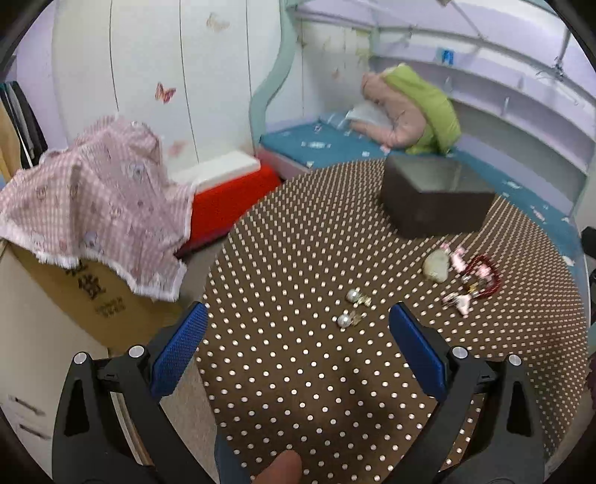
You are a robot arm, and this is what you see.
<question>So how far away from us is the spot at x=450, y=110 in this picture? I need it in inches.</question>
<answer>40.2in or so.</answer>
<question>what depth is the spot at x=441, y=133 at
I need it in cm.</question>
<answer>Somewhere near 105.2cm.</answer>
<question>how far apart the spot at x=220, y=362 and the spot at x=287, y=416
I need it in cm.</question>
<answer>Best guess: 6.8cm.</answer>
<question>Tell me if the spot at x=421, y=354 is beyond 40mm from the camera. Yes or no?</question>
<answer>yes</answer>
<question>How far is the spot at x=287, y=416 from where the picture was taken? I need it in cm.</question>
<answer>The camera is 12.5cm from the spot at x=287, y=416.</answer>
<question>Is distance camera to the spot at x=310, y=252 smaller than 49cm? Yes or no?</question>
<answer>yes</answer>
